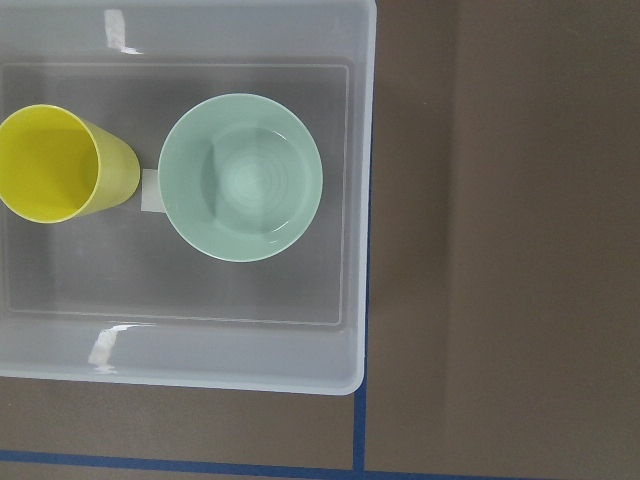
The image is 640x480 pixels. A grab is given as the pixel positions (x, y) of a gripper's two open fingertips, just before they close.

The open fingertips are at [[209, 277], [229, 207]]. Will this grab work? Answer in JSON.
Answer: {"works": true}

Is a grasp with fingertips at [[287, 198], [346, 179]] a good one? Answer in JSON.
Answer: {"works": false, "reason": "blocked"}

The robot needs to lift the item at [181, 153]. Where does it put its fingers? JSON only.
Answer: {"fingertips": [[255, 130], [262, 88]]}

